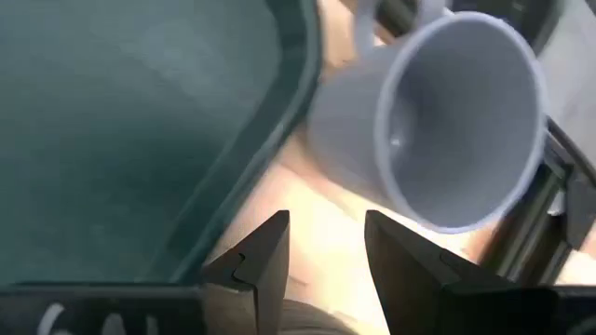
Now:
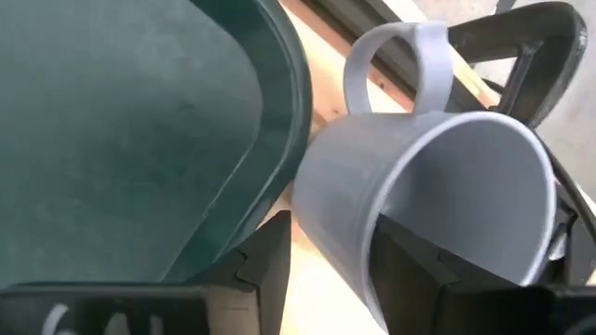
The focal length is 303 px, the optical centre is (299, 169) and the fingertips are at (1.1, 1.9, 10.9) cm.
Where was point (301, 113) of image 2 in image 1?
[316, 46]
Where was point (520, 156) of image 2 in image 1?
[509, 68]
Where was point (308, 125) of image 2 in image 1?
[319, 63]
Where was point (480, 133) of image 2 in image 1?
[467, 38]
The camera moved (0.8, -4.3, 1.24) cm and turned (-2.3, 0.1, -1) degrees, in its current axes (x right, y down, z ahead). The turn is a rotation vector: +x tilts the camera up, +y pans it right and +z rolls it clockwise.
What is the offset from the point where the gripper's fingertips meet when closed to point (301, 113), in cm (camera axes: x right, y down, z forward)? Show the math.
In image 1: (316, 46)
Lens distortion: small
Without the rotation = (316, 46) rotated by (2.3, -0.1, 1) degrees = (318, 32)
Disparity in y = 32 - 113 = -81 px
Pixels from centre = 32 - 169 = -137 px
Depth = (focal length * move down - pixels from centre * move ahead) / disparity = (303 * (-4.3) - (-137) * 1.24) / (-81) = (-1302.9 - (-169.88)) / (-81) = -1133.02 / (-81) = 14.0 cm
Right of the camera = (x - centre x) * depth / focal length = (301 - 299) * 14.0 / 303 = 0.1 cm
Down from the camera = (y - centre y) * depth / focal length = (113 - 169) * 14.0 / 303 = -2.6 cm
From the fingertips = (right, down, depth) - fingertips = (0.1, -2.6, 14.0) - (1.1, 1.9, 10.9) = (-1.0, -4.5, 3.1) cm
Would closing now pinch that exact spot? no
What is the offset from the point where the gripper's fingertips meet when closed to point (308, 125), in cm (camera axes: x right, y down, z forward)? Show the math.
In image 1: (319, 63)
Lens distortion: small
Without the rotation = (319, 63) rotated by (2.3, -0.1, 1) degrees = (321, 50)
Disparity in y = 50 - 125 = -75 px
Pixels from centre = 50 - 169 = -119 px
Depth = (focal length * move down - pixels from centre * move ahead) / disparity = (303 * (-4.3) - (-119) * 1.24) / (-75) = (-1302.9 - (-147.56)) / (-75) = -1155.34 / (-75) = 15.4 cm
Right of the camera = (x - centre x) * depth / focal length = (308 - 299) * 15.4 / 303 = 0.5 cm
Down from the camera = (y - centre y) * depth / focal length = (125 - 169) * 15.4 / 303 = -2.2 cm
From the fingertips = (right, down, depth) - fingertips = (0.5, -2.2, 15.4) - (1.1, 1.9, 10.9) = (-0.6, -4.1, 4.5) cm
Would closing now pinch that exact spot? no
